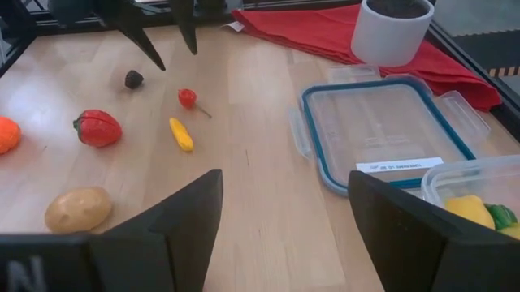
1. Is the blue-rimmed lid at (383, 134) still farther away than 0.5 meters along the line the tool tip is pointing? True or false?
false
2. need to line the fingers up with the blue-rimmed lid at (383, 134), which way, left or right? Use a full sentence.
To center on the blue-rimmed lid at (383, 134), the arm must translate right.
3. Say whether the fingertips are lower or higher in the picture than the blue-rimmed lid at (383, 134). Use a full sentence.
The fingertips are lower in the picture.
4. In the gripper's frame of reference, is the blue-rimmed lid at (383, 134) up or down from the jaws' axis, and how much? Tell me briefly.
Move the gripper 0.044 meters down.
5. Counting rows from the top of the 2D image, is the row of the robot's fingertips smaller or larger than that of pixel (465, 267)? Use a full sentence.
The row number is smaller for the robot's fingertips.
